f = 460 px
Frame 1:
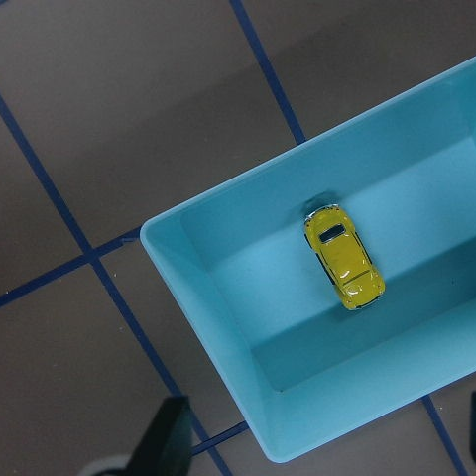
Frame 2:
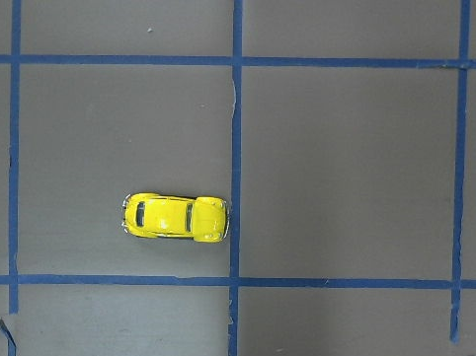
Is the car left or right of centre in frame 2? left
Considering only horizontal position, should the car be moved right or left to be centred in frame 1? left
